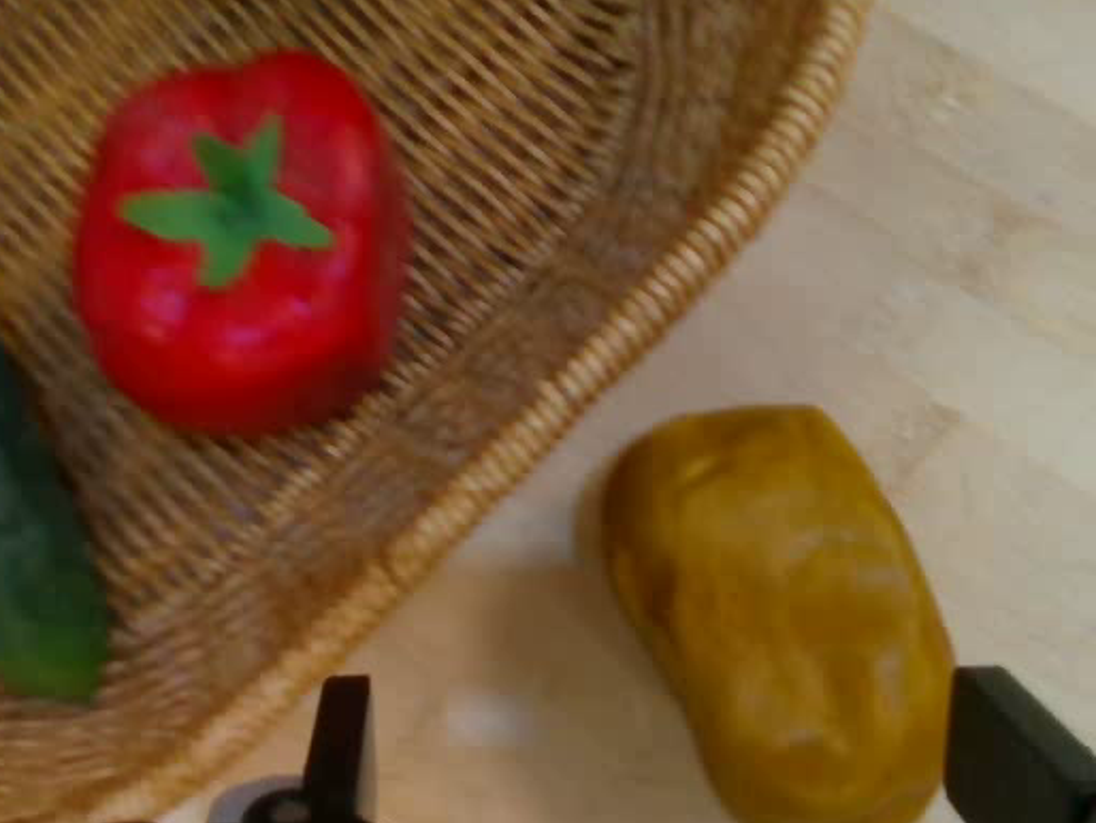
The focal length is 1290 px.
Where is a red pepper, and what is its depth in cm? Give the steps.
Position in the image: (246, 229)
Endpoints: (240, 69), (240, 433)
Size in pixels = 433 - 69 = 364 px
Actual size ~ 7.5 cm
Depth = focal length * actual size / size in pixels = 1290 * 7.5 / 364 = 26.6 cm
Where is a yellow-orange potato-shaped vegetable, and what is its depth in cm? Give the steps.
Position in the image: (766, 574)
Endpoints: (670, 683), (916, 559)
Size in pixels = sqrt((916 - 670)**2 + (683 - 559)**2) = 275 px
Actual size ~ 5.3 cm
Depth = focal length * actual size / size in pixels = 1290 * 5.3 / 275 = 24.9 cm
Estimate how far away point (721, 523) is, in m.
0.253
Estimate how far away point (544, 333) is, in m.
0.300
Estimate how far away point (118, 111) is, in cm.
27.0
